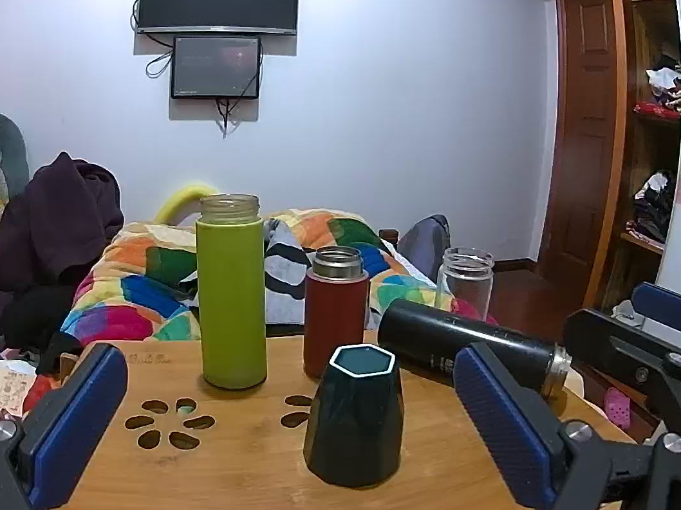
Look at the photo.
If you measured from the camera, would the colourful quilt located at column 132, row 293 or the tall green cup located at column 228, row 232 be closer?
the tall green cup
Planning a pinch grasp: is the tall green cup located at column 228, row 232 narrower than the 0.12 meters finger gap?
yes
